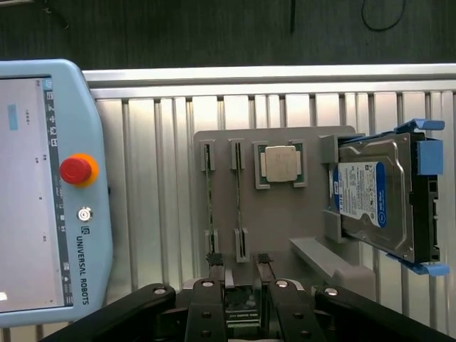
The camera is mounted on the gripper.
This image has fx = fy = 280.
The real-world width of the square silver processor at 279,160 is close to 4 centimetres.
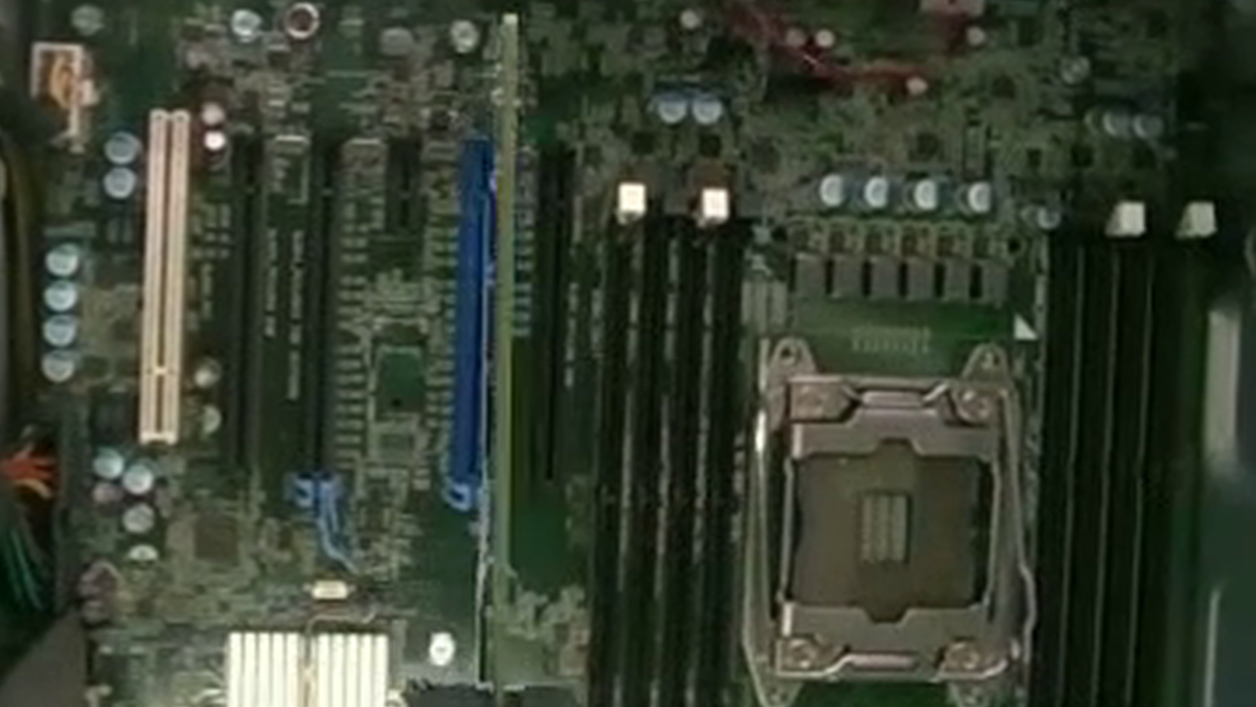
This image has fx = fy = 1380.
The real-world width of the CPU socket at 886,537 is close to 7 centimetres.
